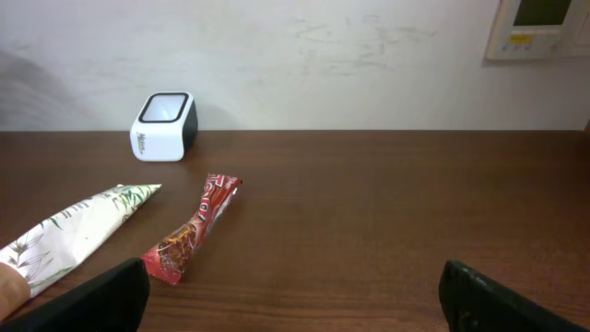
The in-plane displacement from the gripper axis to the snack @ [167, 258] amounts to 12.9 centimeters to the left and 14.3 centimeters down.
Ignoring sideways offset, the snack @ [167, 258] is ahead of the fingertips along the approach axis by 16.4 centimeters.
